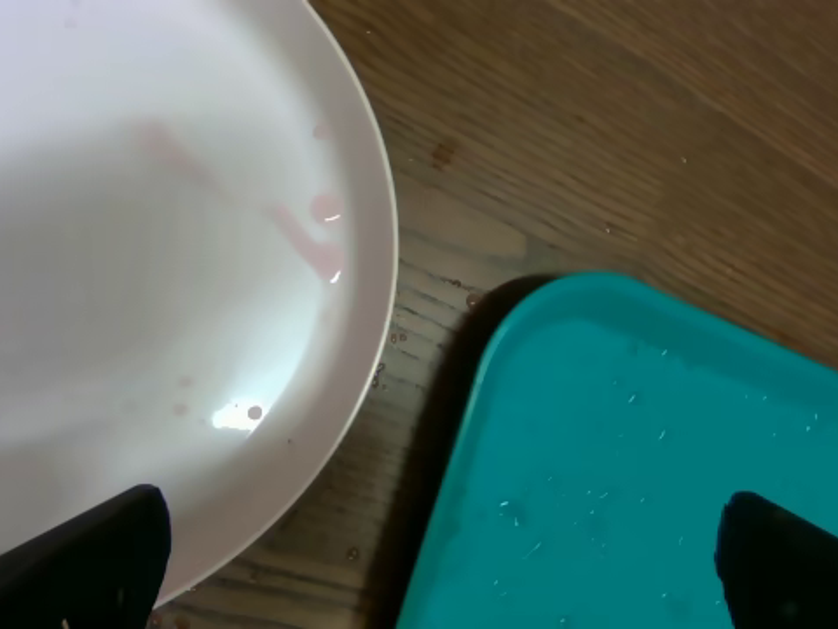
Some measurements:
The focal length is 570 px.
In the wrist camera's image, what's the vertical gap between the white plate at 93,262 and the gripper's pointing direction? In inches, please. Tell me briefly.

A correction of 0.7 inches up.

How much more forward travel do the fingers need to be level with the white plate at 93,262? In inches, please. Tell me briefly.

2.9 inches.

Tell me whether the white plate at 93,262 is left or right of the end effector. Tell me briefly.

Left for the white plate at 93,262.

